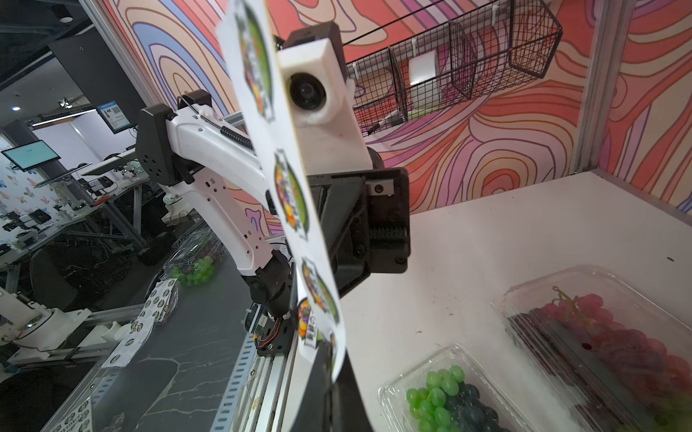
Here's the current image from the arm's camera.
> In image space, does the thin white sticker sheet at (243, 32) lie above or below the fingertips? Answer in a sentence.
In the picture, the thin white sticker sheet at (243, 32) is above the fingertips.
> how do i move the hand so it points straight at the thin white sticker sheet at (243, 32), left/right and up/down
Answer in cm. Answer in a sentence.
Centering the claw on the thin white sticker sheet at (243, 32) means moving it 2.4 cm to the left and 10.0 cm up.
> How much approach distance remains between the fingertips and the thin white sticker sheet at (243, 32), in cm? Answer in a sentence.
Moving straight along its axis, the tool tip reaches the level of the thin white sticker sheet at (243, 32) after 1.4 cm.
